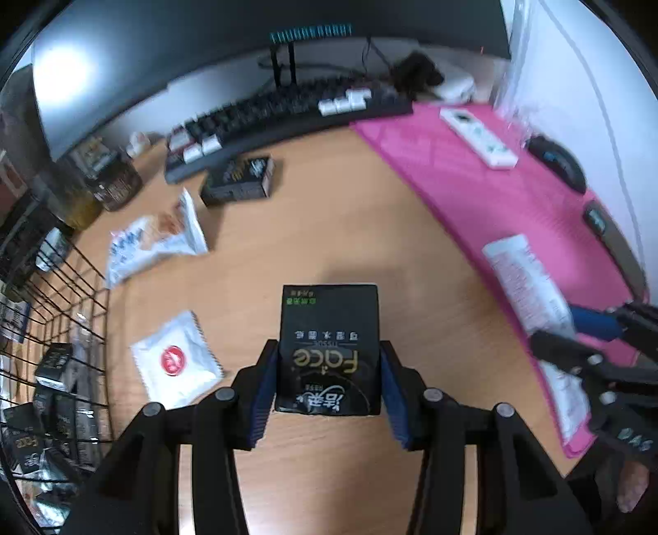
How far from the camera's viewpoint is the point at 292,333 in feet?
0.37

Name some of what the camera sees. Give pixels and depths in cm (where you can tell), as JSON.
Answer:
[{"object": "black tissue pack", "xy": [329, 350], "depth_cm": 10.8}, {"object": "black wire basket", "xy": [62, 296]}]

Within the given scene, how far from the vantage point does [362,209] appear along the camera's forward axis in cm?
19.7

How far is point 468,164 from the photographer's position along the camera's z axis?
21.8cm

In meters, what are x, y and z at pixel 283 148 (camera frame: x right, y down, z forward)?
(-0.046, -0.144, 0.248)

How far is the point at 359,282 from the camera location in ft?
0.55

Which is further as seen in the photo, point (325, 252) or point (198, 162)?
point (198, 162)

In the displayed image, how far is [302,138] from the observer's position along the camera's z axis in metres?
0.26

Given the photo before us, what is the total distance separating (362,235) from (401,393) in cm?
12.8

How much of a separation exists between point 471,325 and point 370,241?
93 millimetres

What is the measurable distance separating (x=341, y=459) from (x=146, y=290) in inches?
7.70

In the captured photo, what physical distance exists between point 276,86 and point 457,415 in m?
0.44

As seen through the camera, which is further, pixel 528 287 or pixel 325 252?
pixel 325 252

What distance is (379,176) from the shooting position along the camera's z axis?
0.21 m

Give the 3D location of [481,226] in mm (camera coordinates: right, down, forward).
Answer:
(130, -44, 179)

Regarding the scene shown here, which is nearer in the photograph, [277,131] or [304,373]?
[304,373]

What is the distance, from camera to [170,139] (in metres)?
0.25

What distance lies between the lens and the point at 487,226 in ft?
0.59
